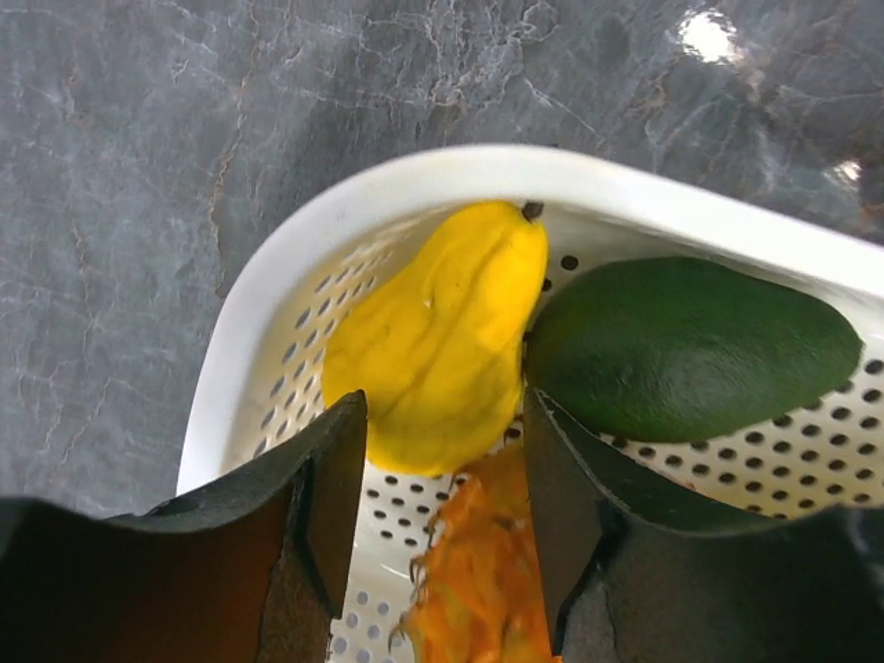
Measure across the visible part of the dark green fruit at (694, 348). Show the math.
Physical span ≈ 5.4 cm
Endpoints: (694, 258), (694, 441)
Span in pixels = 441 − 258 = 183 px
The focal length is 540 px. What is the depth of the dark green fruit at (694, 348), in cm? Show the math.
Distance from the camera = focal length × physical span ÷ span in pixels = 540 × 5.4 ÷ 183 = 15.9 cm
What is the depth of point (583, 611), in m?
0.08
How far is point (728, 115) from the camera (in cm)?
17.4
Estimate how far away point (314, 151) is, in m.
0.19
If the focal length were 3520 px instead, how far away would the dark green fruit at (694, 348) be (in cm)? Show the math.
Distance from the camera = focal length × physical span ÷ span in pixels = 3520 × 5.4 ÷ 183 = 103.9 cm
